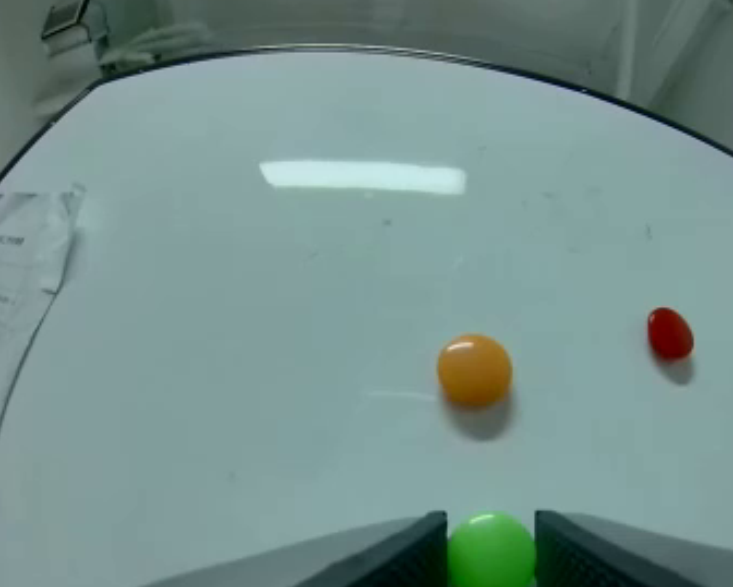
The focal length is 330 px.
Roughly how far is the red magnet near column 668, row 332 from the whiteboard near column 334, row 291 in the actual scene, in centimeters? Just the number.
16.0
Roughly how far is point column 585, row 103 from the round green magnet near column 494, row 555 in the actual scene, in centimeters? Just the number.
38.9
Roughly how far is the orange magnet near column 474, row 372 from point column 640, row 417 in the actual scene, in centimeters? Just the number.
7.9
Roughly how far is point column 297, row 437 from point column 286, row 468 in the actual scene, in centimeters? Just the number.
1.1
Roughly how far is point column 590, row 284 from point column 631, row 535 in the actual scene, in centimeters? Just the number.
12.3
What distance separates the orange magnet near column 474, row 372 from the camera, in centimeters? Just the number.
11.3
